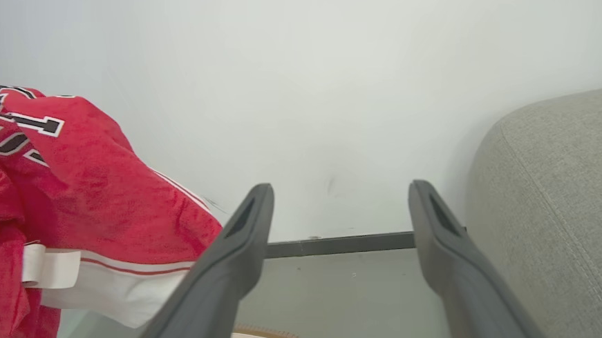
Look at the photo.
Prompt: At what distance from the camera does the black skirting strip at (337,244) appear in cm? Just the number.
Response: 72.3

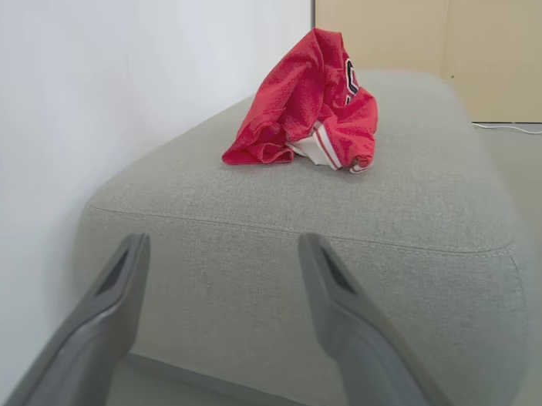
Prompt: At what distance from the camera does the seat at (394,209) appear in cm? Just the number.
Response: 37.6

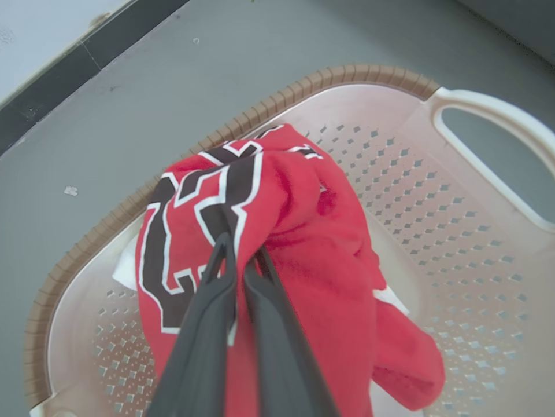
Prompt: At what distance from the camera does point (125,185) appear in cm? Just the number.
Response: 30.9

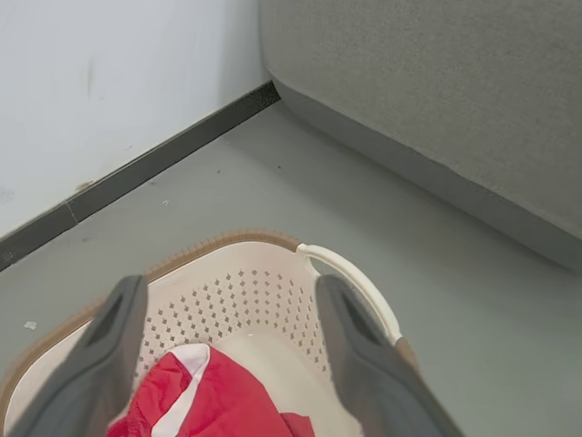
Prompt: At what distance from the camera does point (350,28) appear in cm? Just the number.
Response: 47.3

